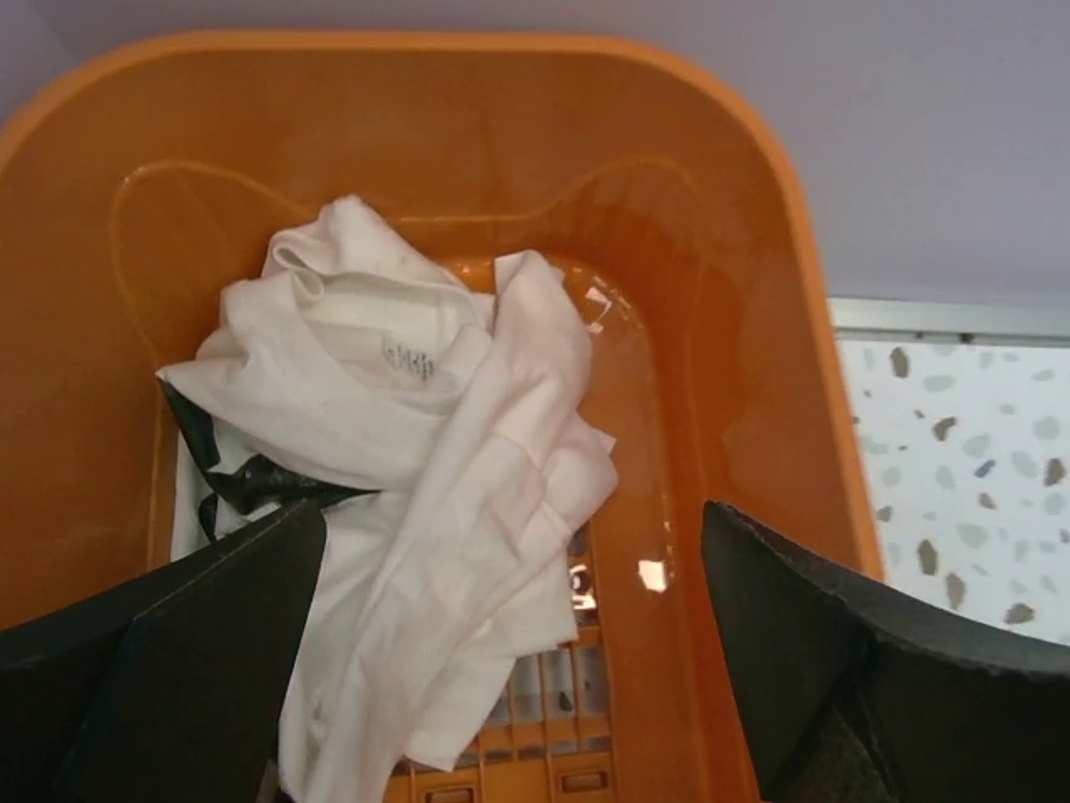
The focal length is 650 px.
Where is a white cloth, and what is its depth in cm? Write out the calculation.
Location: (355, 367)
Edges: (329, 205), (483, 720)
Apparent size = sqrt((483 - 329)^2 + (720 - 205)^2) = 538 px
Physical size ≈ 24.7 cm
Depth = focal length * physical size / apparent size = 650 * 24.7 / 538 = 29.8 cm
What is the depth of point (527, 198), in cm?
31.3
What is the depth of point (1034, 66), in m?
0.239
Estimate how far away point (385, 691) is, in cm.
25.2
